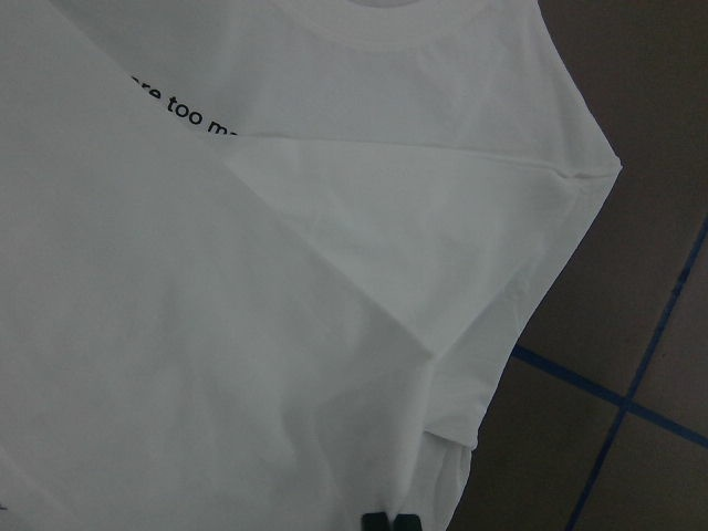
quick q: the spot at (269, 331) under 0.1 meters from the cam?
no
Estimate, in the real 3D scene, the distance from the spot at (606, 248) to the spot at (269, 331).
around 32.0 centimeters
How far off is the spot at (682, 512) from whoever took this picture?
around 53.6 centimeters
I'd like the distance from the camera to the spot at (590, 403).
around 44.7 centimeters
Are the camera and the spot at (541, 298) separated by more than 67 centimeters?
no
